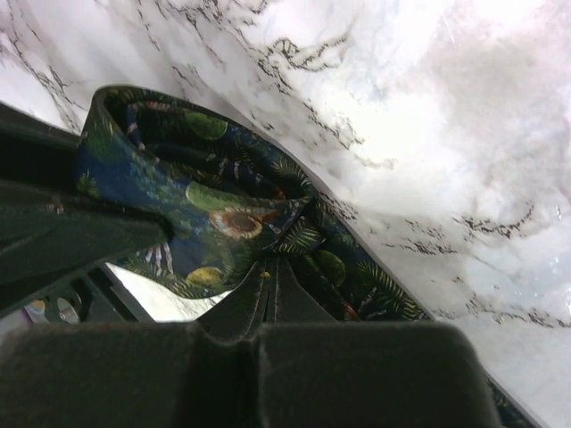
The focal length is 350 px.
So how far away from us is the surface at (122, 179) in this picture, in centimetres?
Around 10.3 cm.
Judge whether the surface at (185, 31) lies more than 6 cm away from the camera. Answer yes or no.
Yes.
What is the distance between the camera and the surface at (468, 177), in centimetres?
Around 10.7 cm.
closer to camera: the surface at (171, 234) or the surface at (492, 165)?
The surface at (492, 165).
